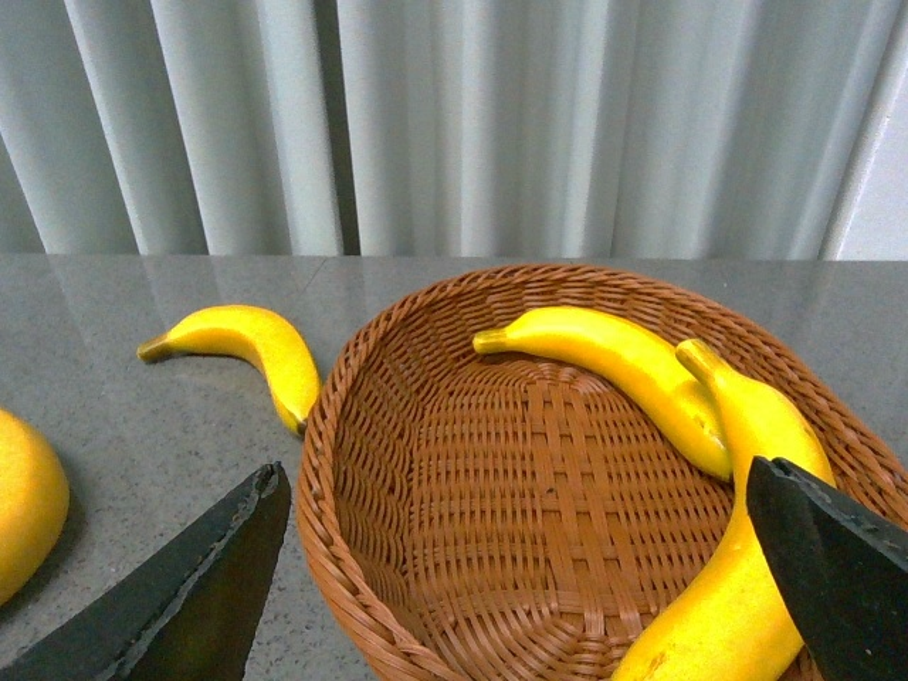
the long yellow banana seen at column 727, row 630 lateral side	right
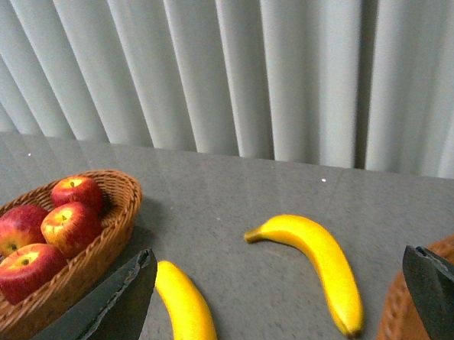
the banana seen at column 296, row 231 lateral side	right
